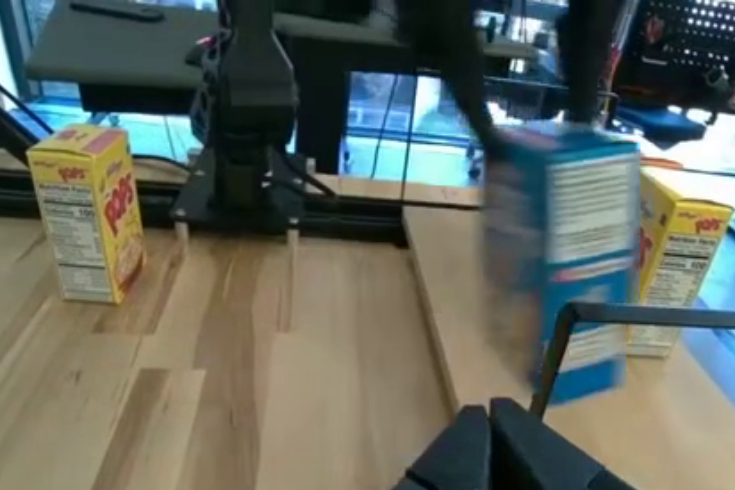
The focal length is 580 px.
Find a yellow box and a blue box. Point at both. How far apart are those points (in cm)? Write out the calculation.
Yellow box: at (82, 159), depth ≈ 39.7 cm
Blue box: at (562, 187), depth ≈ 22.2 cm
Difference in the image plane ≈ 29.9 cm
Depth difference = 39.7 − 22.2 = 17.5 cm
Total distance = √(difference in the image plane² + depth difference²) = √(29.9² + 17.5²) = 34.6 cm
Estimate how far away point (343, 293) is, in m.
0.532
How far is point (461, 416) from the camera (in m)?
0.097
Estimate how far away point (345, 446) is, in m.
0.376
